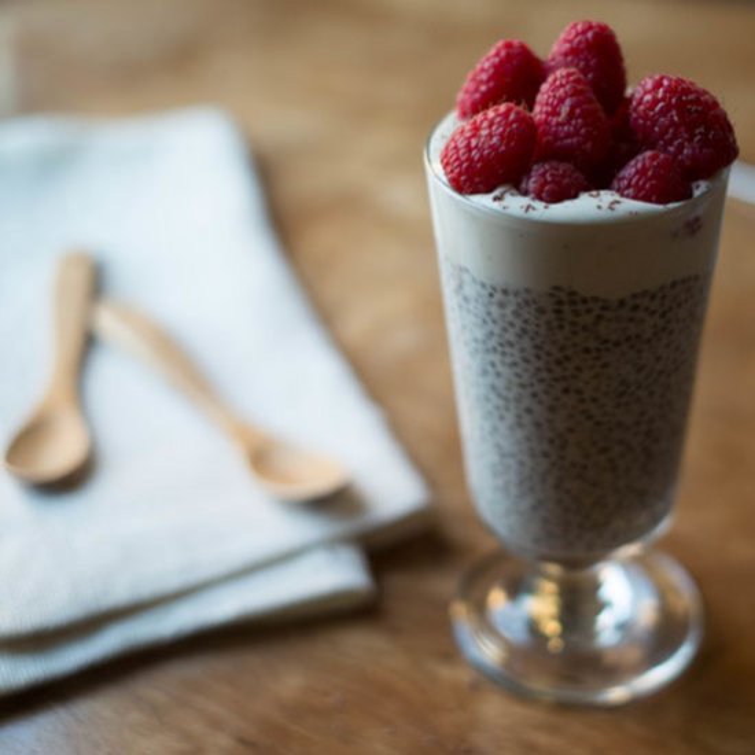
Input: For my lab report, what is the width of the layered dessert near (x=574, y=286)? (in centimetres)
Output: approximately 6.5 cm
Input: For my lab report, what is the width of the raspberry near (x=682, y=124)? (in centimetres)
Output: approximately 1.8 cm
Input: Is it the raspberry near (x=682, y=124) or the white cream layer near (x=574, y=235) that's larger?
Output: the white cream layer
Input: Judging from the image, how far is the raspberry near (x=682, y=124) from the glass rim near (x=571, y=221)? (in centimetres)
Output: approximately 3.7 cm
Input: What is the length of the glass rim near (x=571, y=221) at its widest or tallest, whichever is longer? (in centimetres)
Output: approximately 6.6 cm
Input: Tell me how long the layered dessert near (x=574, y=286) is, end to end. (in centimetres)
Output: approximately 13.3 cm
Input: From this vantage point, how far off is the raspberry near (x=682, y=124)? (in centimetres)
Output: approximately 43.6 cm
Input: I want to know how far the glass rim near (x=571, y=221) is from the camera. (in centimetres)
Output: approximately 42.8 cm
